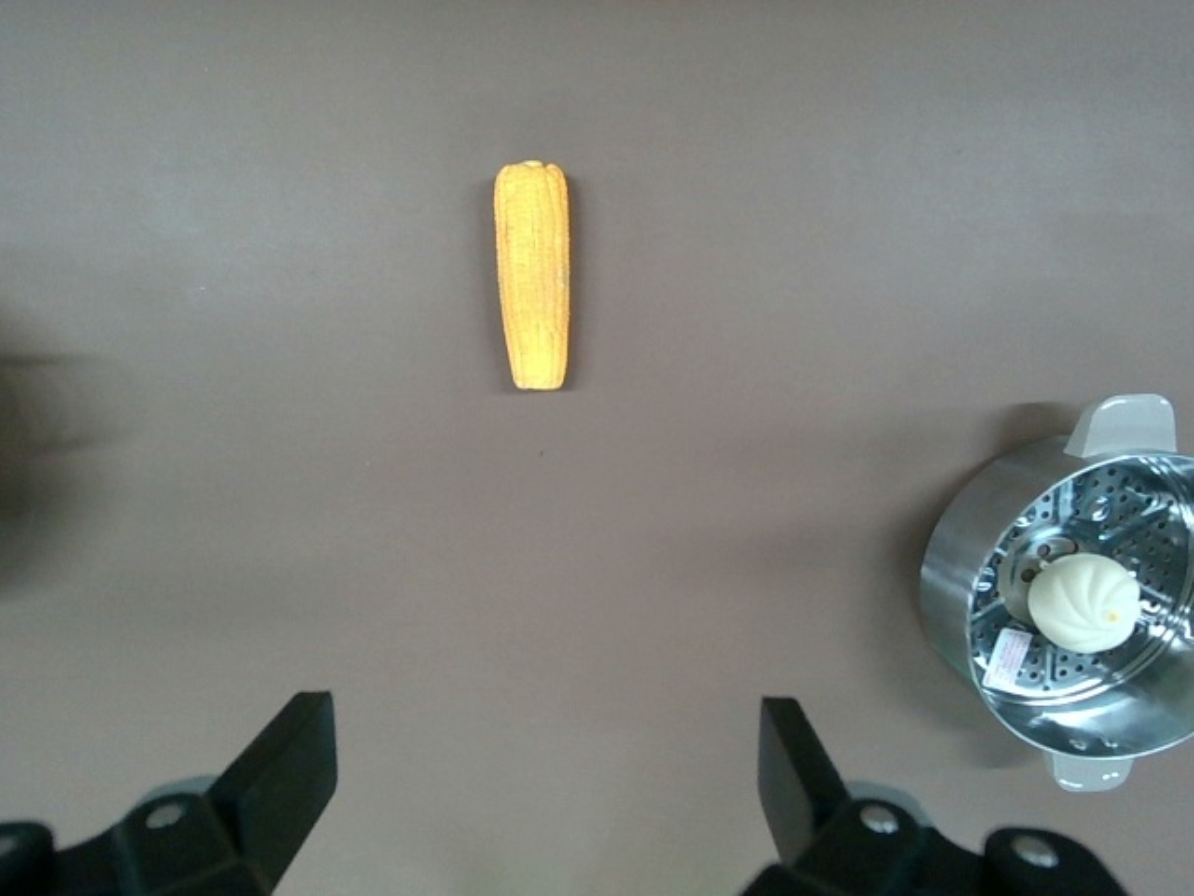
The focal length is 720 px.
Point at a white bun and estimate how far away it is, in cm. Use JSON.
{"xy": [1084, 603], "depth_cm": 54.6}
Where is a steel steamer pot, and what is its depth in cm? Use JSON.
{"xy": [969, 615], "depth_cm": 51.3}
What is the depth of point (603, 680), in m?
0.597
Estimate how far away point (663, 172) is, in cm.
51.8
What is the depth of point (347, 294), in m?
0.527
